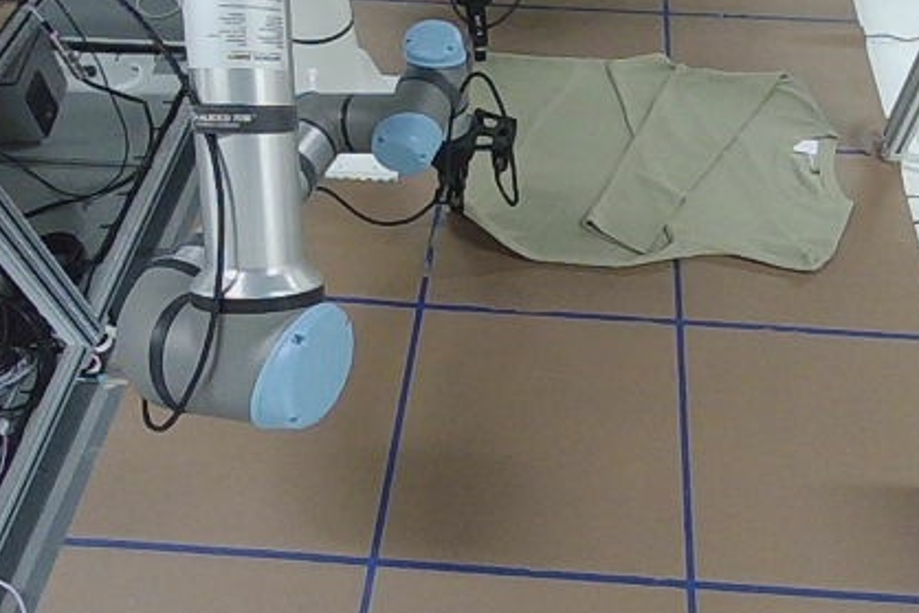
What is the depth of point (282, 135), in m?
0.68
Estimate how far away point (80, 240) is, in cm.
227.2
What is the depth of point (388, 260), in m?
1.31
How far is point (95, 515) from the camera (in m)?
1.06
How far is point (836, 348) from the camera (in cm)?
121.8
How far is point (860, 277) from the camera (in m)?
1.29
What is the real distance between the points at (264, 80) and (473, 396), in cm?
59.7
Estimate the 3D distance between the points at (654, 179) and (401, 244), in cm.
44.8
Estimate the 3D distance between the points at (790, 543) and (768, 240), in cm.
50.4
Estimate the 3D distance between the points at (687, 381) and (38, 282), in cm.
158.4
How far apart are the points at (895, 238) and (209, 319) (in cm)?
110.0
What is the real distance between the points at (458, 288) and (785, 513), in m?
0.58
